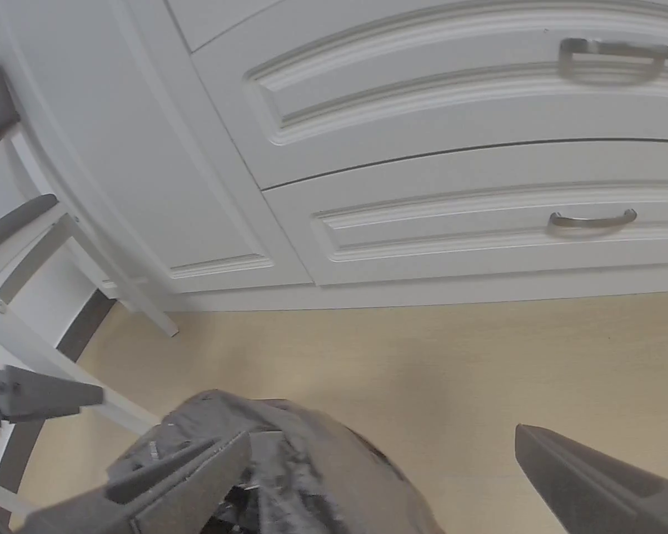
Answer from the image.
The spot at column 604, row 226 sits 9.3 inches from the camera.
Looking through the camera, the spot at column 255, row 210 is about 15.8 inches away.
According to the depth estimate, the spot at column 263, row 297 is 22.5 inches from the camera.
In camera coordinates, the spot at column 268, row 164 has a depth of 13.4 inches.
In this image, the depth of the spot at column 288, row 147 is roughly 12.5 inches.
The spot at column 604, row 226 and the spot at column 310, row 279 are 16.6 inches apart.
